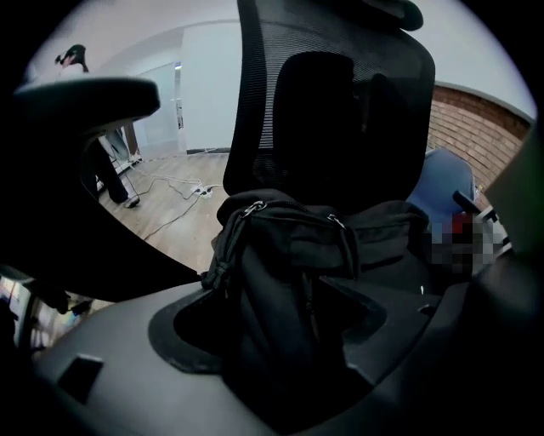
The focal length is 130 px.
**Question:** Looking at this photo, would you say the point at column 184, row 171 is nearer to the camera than the point at column 169, row 116? Yes or no?
**Answer:** yes

**Question:** What is the Euclidean distance between the point at column 170, row 202 and the point at column 179, row 228?
**Answer:** around 1.2 feet

**Question:** State how much farther from the camera the point at column 170, row 146 is than the point at column 181, row 140.
**Answer:** around 1.9 feet

**Question:** What's the as-the-crow-flies distance from the point at column 169, row 116 to the point at column 201, row 134?
**Answer:** around 7.6 feet

